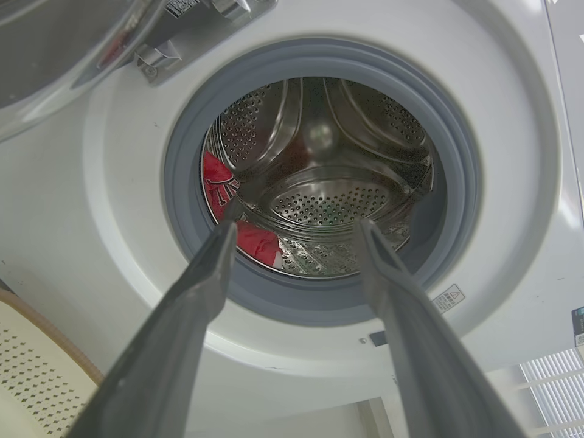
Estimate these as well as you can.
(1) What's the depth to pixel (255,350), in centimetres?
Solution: 44.6
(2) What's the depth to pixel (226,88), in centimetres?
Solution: 28.4
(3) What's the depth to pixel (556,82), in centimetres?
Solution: 23.3
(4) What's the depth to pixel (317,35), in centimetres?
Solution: 25.9
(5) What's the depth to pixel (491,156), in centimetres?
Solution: 28.1
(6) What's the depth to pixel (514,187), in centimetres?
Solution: 29.0
